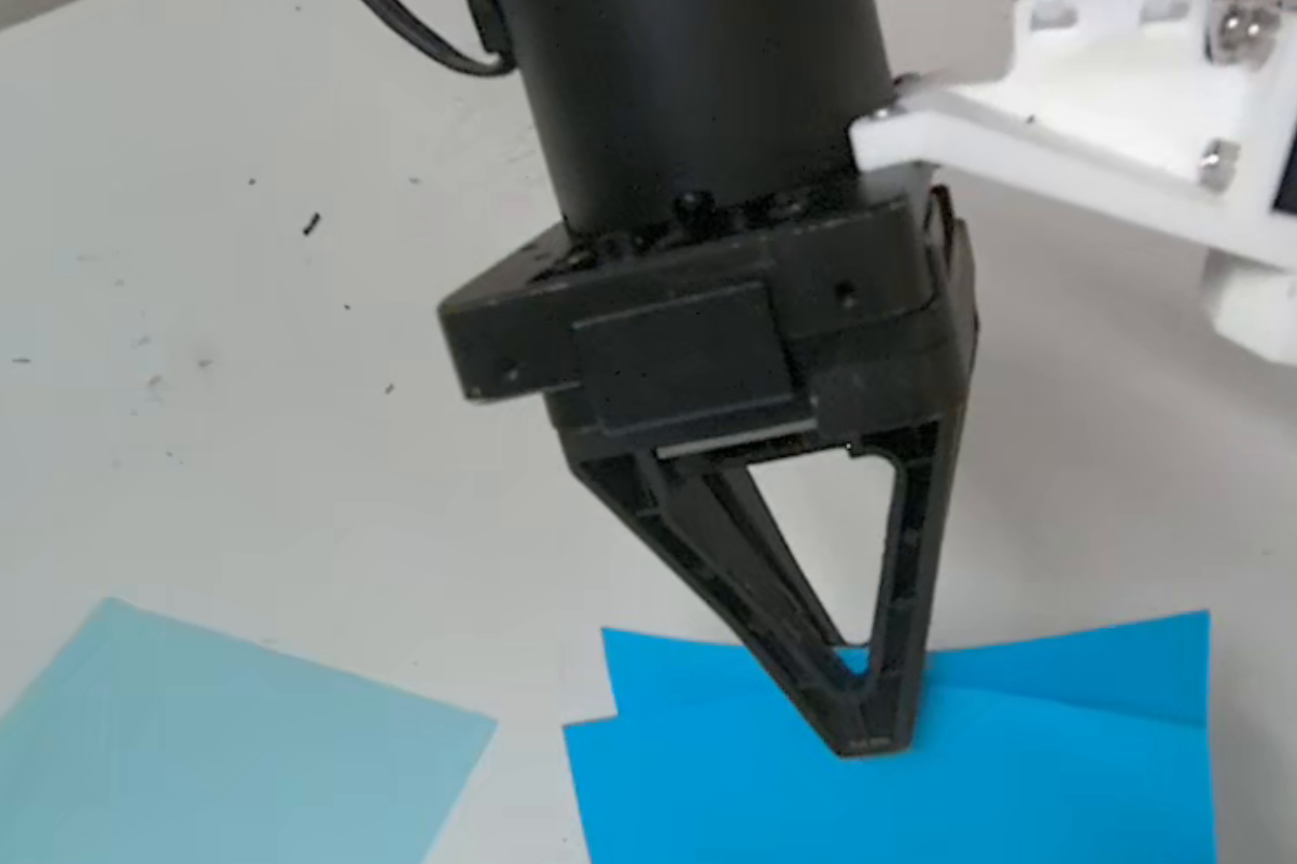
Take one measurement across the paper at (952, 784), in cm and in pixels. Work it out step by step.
Physical size: about 12.1 cm
Edges: (578, 796), (1213, 777)
Size in pixels = sqrt((1213 - 578)^2 + (796 - 777)^2) = 635 px
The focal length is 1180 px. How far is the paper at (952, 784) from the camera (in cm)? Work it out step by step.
Depth = focal length * physical size / size in pixels = 1180 * 12.1 / 635 = 22.5 cm
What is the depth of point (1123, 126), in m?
0.17
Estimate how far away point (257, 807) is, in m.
0.27
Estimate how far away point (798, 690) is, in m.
0.21
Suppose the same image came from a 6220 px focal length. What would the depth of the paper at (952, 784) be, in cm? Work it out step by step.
Depth = focal length * physical size / size in pixels = 6220 * 12.1 / 635 = 118.5 cm
